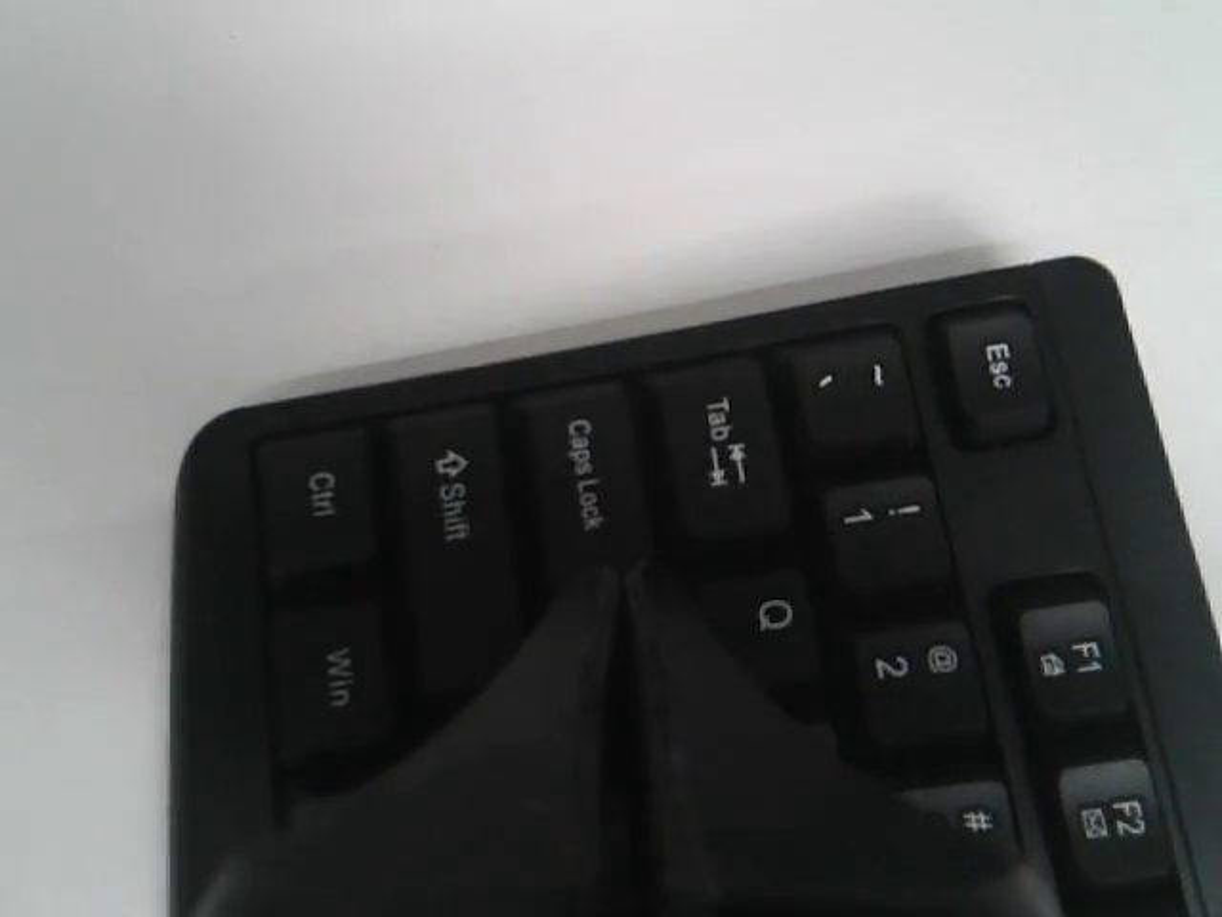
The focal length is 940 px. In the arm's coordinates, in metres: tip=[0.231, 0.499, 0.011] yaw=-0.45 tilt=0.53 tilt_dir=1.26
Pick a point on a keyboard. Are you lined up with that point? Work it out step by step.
Keyboard: pixel (905, 488)
Going straight down, the gripper lands at: (628, 669)
Offset right in the image ~ 0.037 m
Offset up in the image ~ 0.025 m
Image right, in the arm's axes = (cos(yaw), sin(yaw)) = (cos(-0.45), sin(-0.45)) = (0.900, -0.435)
Image up, in the arm's axes = (-sin(yaw), cos(yaw)) = (0.435, 0.900)
Move = offset right * image right + offset up * image up = 0.037 * (0.900, -0.435) + 0.025 * (0.435, 0.900) = (0.044, 0.006) m
Goal = tip + move = (0.231, 0.499) + (0.044, 0.006) = (0.275, 0.505) m
Distance to move = sqrt(0.044**2 + 0.006**2) = 0.044 m
Lined up (within 0.02 m)? 0.044 >= 0.02, so no
